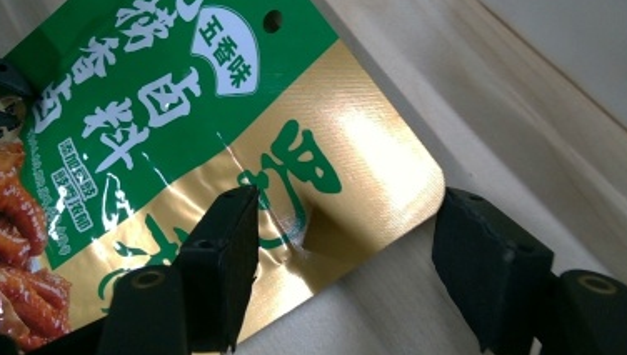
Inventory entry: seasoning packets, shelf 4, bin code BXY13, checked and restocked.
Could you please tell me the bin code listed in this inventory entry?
The bin code listed in the entry is BXY13.
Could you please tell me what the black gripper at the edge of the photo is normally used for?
It is normally used for grasping and holding objects so a robot or person can move them.
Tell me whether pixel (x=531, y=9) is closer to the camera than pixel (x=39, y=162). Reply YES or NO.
YES.
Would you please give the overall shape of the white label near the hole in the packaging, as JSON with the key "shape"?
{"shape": "fan-shaped"}
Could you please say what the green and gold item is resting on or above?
A pale, light-coloured surface
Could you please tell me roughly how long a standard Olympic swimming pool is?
50 metres
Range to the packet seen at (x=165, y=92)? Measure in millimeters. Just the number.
136
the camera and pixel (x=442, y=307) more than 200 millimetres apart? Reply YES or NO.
NO.
